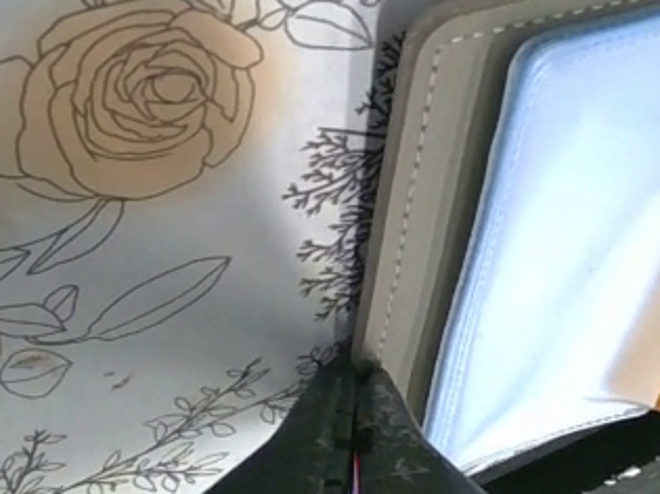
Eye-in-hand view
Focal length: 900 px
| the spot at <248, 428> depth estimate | 14.8 cm |
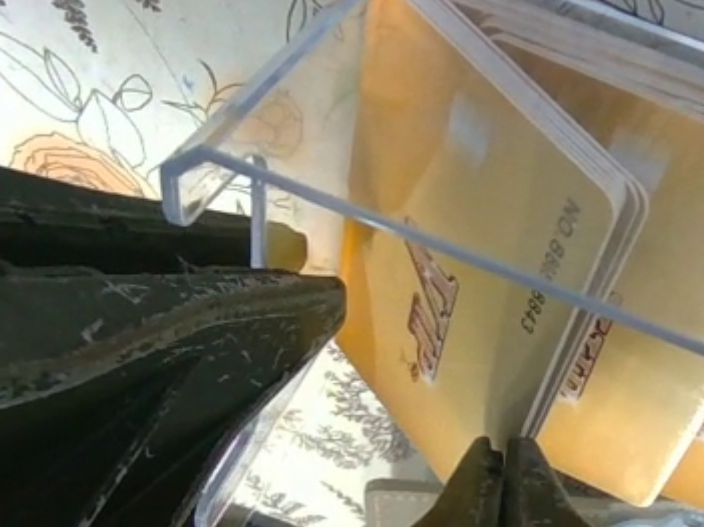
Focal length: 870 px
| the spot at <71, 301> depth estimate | 9.7 cm |
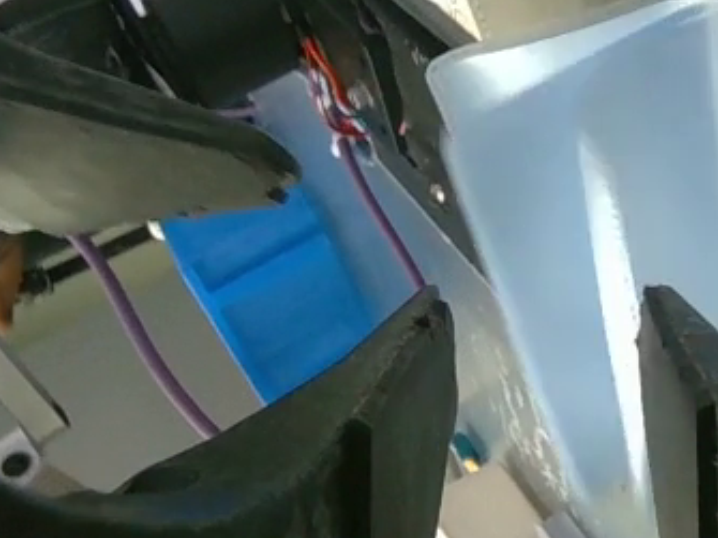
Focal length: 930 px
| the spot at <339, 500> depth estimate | 7.8 cm |
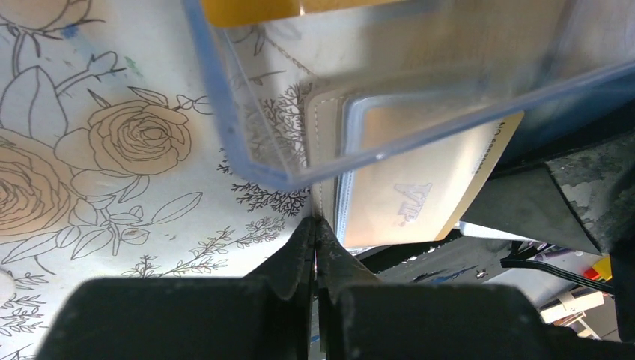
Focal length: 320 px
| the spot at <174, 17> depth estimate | 7.5 cm |
